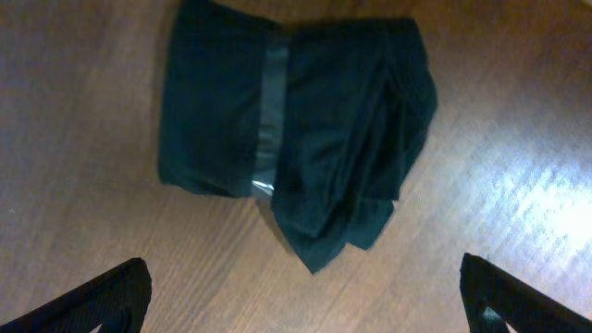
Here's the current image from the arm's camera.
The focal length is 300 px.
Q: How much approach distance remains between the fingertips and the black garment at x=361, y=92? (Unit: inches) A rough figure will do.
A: 4 in
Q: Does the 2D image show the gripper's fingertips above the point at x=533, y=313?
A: Yes
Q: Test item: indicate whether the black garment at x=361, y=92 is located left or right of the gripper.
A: Right
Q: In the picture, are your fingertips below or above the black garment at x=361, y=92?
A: Below
